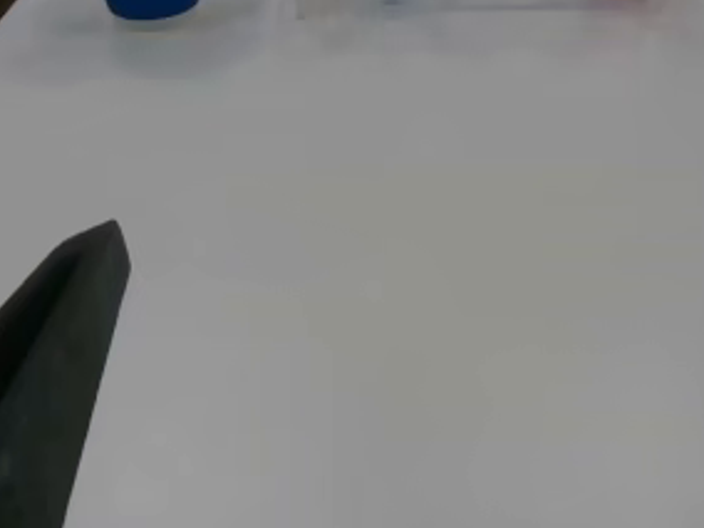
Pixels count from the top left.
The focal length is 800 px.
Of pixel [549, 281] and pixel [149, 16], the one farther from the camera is pixel [149, 16].
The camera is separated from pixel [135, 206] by 37.3cm.
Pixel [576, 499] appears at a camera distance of 25.2cm.
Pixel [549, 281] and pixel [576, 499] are 10.2cm apart.
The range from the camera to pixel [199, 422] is 27.9cm.
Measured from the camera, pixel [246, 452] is 27.0cm away.
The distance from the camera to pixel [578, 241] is 34.5cm.
